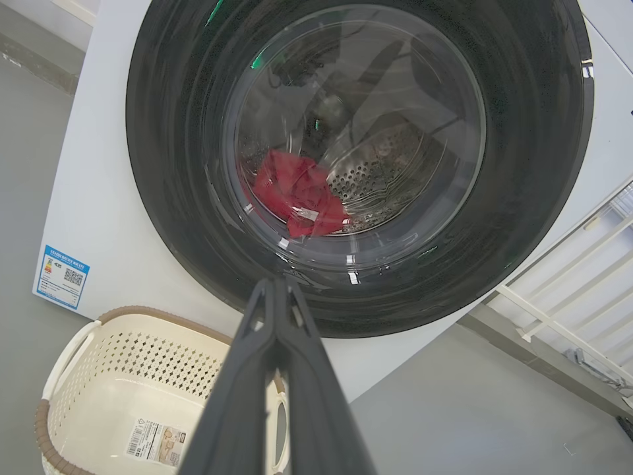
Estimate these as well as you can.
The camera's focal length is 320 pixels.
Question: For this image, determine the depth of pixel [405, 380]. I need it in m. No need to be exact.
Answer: 0.90 m

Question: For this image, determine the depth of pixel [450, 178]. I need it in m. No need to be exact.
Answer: 0.39 m

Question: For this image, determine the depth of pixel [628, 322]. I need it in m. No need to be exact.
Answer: 1.28 m

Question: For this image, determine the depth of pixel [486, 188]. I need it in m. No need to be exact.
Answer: 0.36 m

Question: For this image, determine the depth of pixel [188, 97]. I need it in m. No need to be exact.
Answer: 0.30 m

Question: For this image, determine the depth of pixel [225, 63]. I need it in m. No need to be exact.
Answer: 0.30 m

